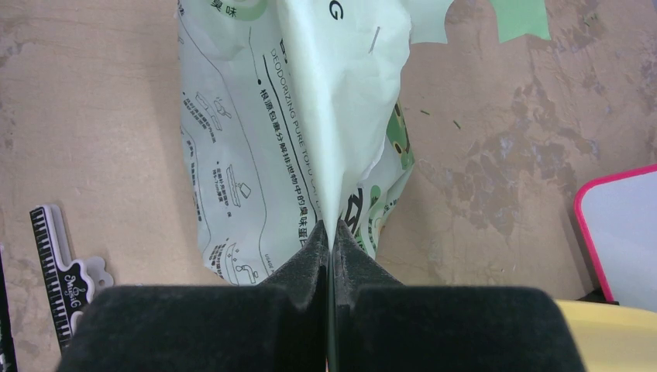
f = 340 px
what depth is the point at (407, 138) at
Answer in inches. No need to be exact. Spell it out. twelve inches
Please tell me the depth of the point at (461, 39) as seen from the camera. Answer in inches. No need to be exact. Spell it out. fourteen inches
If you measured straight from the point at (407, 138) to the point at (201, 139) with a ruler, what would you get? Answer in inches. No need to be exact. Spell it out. seven inches
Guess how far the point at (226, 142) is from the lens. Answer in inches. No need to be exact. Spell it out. seven inches
